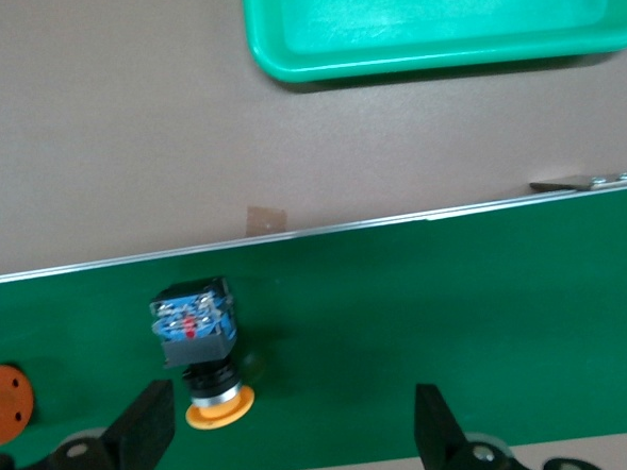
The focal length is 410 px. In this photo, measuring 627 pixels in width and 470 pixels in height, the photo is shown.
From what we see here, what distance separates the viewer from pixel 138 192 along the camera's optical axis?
1.002 ft

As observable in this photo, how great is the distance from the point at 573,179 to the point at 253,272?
225 mm

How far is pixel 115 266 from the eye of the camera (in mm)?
240

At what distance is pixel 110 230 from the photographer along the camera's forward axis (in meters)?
0.311

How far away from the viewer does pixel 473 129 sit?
0.924 feet

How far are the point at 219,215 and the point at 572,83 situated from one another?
0.260m

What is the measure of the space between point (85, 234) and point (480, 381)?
11.56 inches

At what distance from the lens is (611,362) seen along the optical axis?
23.1 centimetres

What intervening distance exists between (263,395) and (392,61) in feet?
0.719

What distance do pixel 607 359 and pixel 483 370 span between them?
0.071 metres

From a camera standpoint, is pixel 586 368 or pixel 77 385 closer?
pixel 586 368

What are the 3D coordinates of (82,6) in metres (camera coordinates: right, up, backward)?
(-0.157, 0.156, -0.286)

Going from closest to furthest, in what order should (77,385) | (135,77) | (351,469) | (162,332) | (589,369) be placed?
1. (162,332)
2. (589,369)
3. (77,385)
4. (135,77)
5. (351,469)

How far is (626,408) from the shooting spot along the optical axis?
0.770 ft

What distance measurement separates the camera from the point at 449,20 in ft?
0.888

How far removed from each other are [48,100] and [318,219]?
211 mm

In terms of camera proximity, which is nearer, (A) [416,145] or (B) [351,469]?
(A) [416,145]

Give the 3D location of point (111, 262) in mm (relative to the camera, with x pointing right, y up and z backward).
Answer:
(-121, -16, -248)

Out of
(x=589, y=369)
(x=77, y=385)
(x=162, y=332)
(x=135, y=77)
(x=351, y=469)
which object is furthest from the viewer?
(x=351, y=469)

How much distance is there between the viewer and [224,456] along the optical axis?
0.256 m

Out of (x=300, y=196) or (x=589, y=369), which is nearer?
(x=589, y=369)

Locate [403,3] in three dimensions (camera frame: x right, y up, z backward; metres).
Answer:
(0.060, 0.153, -0.271)

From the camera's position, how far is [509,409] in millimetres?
239
